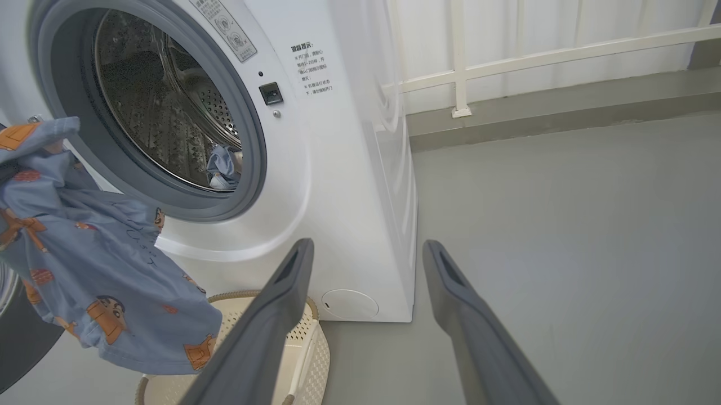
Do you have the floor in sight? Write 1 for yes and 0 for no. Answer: 1
